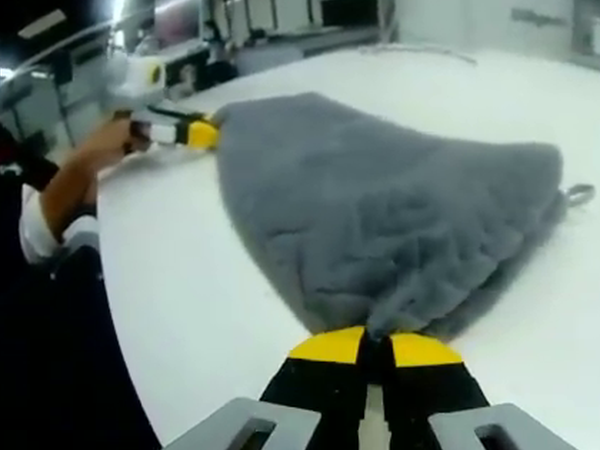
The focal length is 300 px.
what is distance of point x=300, y=423 to the camera
Reply in plain English.
=> The depth of point x=300, y=423 is 59 mm.
Please tell me the depth of point x=540, y=33 as seen from the camera. Reply in plain English.
=> In this image, the depth of point x=540, y=33 is roughly 1507 mm.
If you stretched a string from point x=300, y=423 straight to point x=146, y=262, how long would it be? Reply in plain English.
=> Point x=300, y=423 and point x=146, y=262 are 201 mm apart.
Work out how far point x=540, y=33 is from point x=255, y=67. Reply in plain English.
=> The real-world distance between point x=540, y=33 and point x=255, y=67 is approximately 2554 mm.
If I'm looking through this camera, how far away is point x=146, y=262? Reply in plain English.
=> From where the picture was taken, point x=146, y=262 is about 219 mm away.
What depth does the camera see point x=235, y=199 at? Reply in plain English.
=> Along the camera's viewing axis, point x=235, y=199 is 241 mm out.
Find the distance between point x=305, y=53 and the camera. Reply in plain English.
=> The camera's distance to point x=305, y=53 comes out to 2155 mm.
